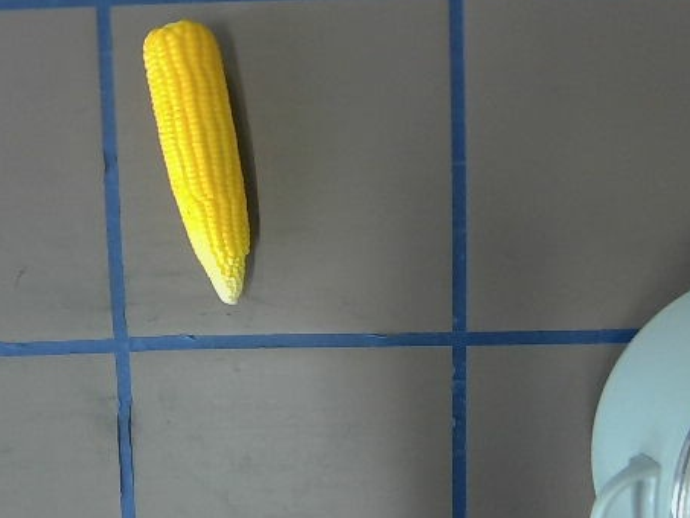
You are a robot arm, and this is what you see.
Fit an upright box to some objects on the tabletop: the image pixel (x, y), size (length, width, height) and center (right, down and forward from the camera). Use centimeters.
- yellow toy corn: [182, 60]; [17.5, 4.8, 4.6]; [-9.0, -6.0, 46.9] cm

